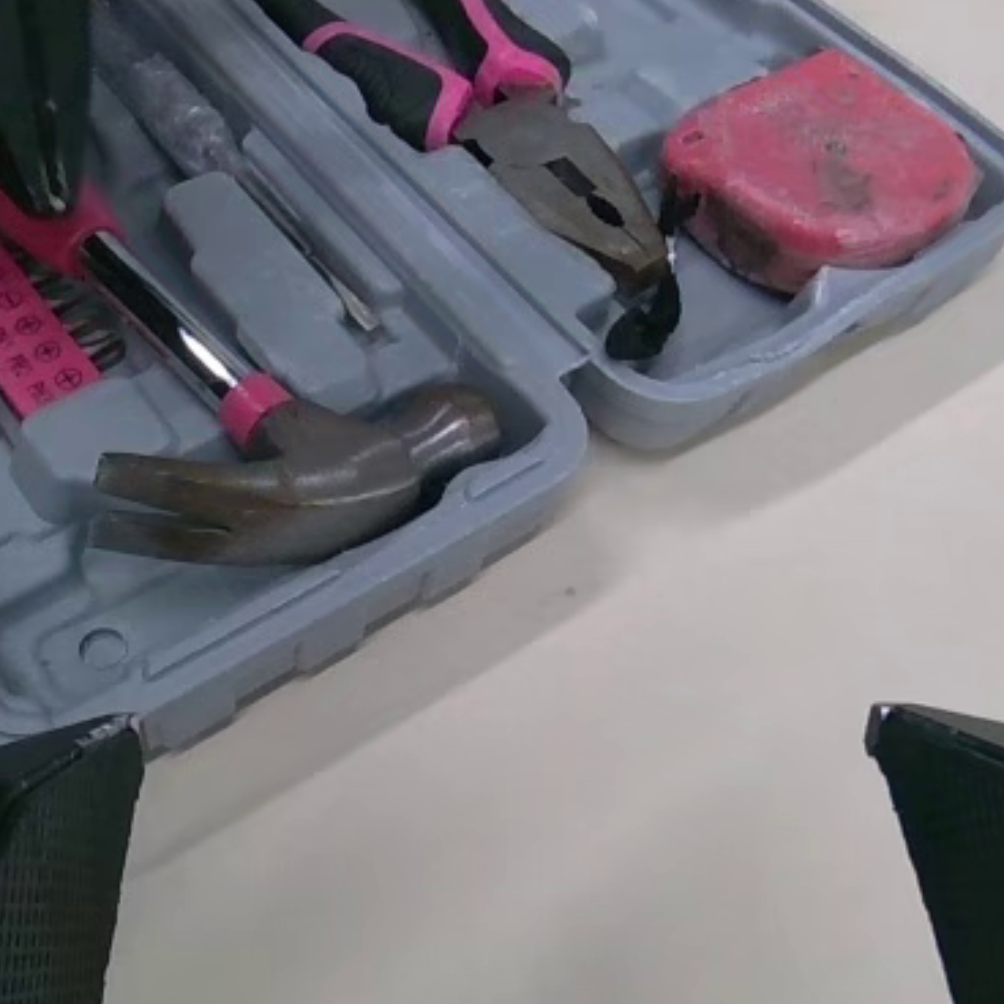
The pliers and the tape measure are 8 cm apart.
The physical width of the tape measure comes out to 6 cm.
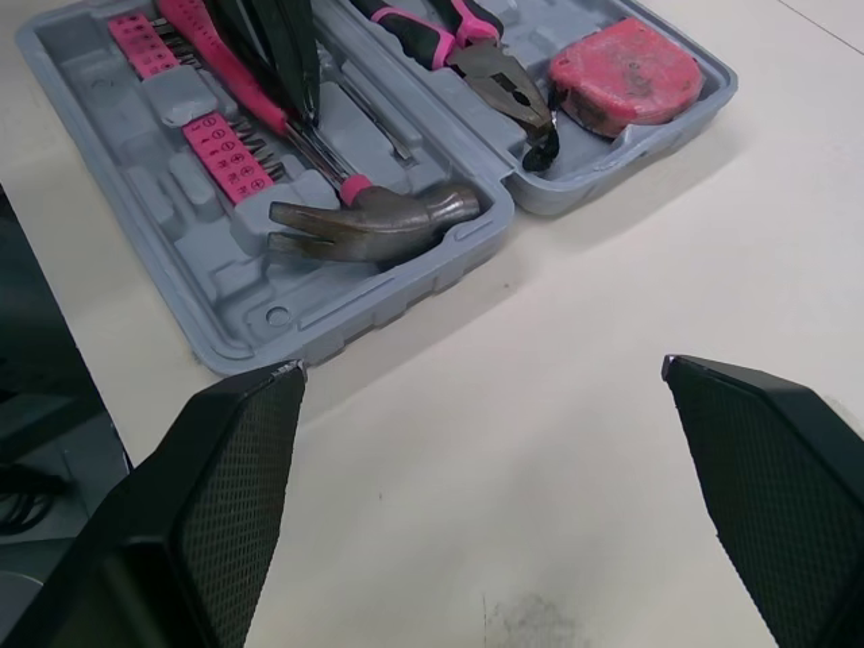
The tape measure and the pliers are 7 cm apart.
